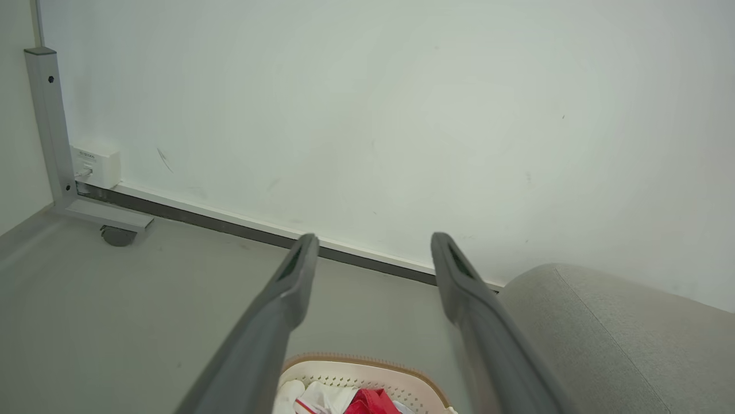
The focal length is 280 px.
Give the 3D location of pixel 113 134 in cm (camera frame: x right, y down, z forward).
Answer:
(-60.1, -20.0, 63.6)

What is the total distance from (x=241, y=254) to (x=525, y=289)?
710 millimetres

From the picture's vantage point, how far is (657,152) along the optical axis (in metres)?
0.715

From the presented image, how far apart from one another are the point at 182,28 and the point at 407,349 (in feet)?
2.823

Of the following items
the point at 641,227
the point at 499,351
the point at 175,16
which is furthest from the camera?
the point at 641,227

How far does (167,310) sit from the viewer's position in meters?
0.558

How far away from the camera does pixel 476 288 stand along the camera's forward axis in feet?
0.257

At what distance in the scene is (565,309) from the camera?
529 mm

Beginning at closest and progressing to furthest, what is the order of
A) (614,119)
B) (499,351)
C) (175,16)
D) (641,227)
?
(499,351) < (175,16) < (614,119) < (641,227)

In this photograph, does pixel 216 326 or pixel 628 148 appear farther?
pixel 628 148

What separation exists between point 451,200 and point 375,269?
1.040 ft

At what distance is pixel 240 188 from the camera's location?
72.6 centimetres

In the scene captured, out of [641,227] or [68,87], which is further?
[641,227]

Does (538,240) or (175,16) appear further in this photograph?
(538,240)

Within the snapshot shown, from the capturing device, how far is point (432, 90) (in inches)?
24.45

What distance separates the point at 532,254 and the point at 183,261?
3.268ft

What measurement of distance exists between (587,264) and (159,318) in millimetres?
1211

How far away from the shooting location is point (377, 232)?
817 millimetres

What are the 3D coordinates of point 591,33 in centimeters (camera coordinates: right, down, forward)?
(47.4, -39.3, 56.9)

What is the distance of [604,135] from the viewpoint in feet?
2.255

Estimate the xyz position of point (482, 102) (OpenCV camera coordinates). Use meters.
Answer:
(0.261, -0.267, 0.639)

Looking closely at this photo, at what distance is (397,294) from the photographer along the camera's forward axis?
2.761 ft

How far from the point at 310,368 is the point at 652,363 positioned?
1.752 feet
